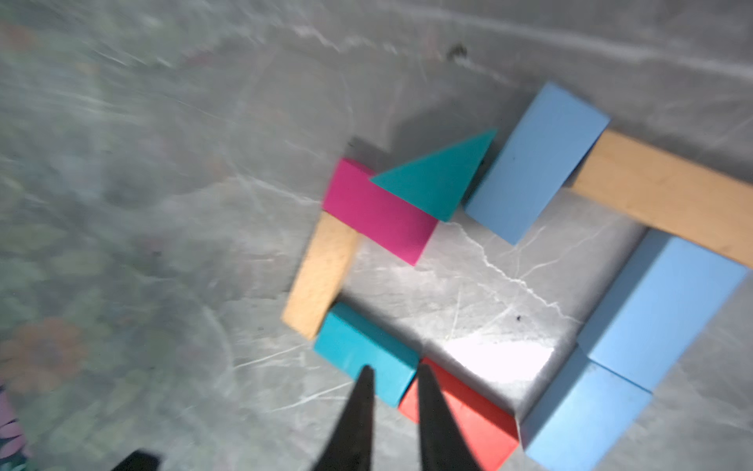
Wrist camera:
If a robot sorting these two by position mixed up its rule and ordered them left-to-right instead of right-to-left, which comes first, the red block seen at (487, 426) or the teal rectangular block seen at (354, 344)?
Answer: The teal rectangular block.
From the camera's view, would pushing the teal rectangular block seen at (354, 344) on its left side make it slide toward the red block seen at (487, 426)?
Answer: Yes.
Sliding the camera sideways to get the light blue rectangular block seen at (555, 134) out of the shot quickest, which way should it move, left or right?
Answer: Left.
